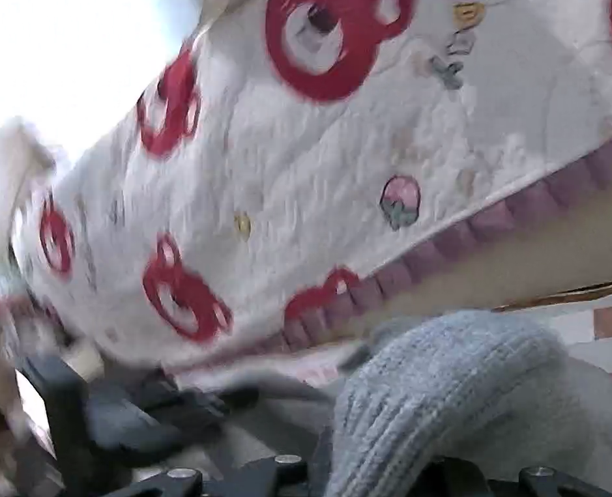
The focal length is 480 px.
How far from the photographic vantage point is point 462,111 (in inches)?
19.60

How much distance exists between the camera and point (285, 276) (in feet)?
2.227

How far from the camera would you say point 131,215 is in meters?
0.802

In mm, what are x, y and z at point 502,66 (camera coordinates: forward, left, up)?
(459, -198, 198)

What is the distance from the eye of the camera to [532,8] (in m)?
0.418

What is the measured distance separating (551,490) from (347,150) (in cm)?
52.7

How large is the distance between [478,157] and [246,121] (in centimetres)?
29.5

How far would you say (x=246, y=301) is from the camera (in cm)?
73.8

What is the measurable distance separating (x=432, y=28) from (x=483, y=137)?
13.2 centimetres

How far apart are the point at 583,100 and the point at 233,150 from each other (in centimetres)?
43.7

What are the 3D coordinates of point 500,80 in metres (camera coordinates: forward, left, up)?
(0.466, -0.197, 0.184)

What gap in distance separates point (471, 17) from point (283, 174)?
0.305 m

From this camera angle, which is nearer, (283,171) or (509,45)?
(509,45)

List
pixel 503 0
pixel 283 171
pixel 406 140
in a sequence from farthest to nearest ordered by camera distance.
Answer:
pixel 283 171
pixel 406 140
pixel 503 0

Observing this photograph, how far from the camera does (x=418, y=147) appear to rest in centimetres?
53.5

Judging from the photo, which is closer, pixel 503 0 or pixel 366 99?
pixel 503 0

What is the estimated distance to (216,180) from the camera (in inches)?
26.83

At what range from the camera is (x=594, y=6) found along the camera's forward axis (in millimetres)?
384

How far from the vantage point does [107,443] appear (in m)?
0.276

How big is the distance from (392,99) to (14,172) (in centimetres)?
125.3

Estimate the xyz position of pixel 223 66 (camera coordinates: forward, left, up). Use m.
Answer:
(0.607, 0.110, 0.242)

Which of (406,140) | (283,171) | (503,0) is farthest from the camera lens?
(283,171)
